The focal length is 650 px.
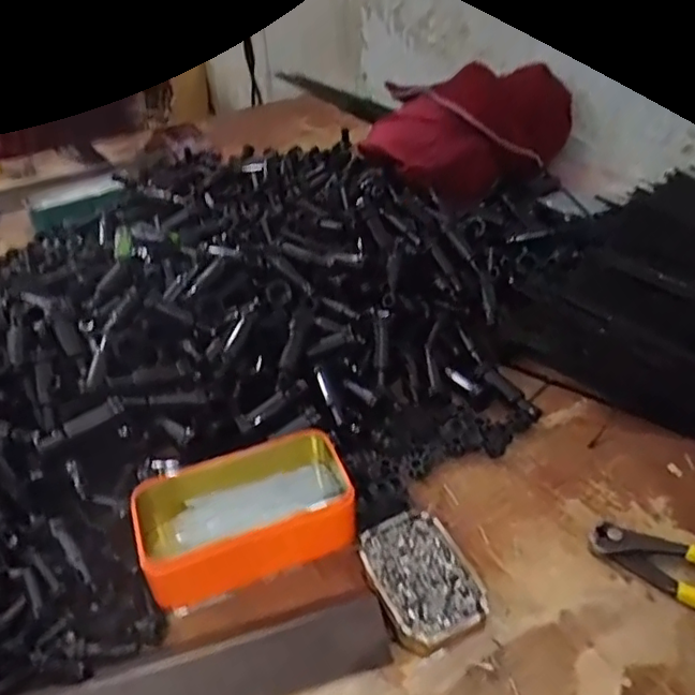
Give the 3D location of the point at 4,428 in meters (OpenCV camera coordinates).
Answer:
(-0.256, 0.061, 0.489)

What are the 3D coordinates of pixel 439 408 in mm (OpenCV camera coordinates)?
(76, 50, 543)

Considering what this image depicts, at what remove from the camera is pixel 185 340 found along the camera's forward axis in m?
0.555

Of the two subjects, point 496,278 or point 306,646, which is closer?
point 306,646

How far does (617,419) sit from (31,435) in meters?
0.465

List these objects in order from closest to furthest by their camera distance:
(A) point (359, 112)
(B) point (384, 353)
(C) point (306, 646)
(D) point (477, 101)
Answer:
(C) point (306, 646) → (B) point (384, 353) → (D) point (477, 101) → (A) point (359, 112)

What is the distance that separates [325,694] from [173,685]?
88mm

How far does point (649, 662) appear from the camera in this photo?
1.271ft

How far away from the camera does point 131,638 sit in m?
0.399

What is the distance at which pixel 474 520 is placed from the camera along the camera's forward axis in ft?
1.539

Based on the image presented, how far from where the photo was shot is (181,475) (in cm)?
47.9

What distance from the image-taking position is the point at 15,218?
86.2 centimetres

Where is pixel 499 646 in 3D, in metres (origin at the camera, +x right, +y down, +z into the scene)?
(0.093, 0.183, 0.400)

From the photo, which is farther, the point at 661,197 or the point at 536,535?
the point at 661,197

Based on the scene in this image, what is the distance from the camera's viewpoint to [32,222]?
0.855 metres

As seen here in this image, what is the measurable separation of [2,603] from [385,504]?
25.2 centimetres

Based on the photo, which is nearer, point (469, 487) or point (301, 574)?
point (301, 574)

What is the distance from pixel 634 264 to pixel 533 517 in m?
0.277

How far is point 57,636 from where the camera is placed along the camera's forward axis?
40.3cm

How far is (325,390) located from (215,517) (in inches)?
5.22

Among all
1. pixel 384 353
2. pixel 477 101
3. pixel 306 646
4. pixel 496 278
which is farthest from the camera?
pixel 477 101

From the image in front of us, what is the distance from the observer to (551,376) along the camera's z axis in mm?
572

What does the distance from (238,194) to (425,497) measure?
48.8 centimetres
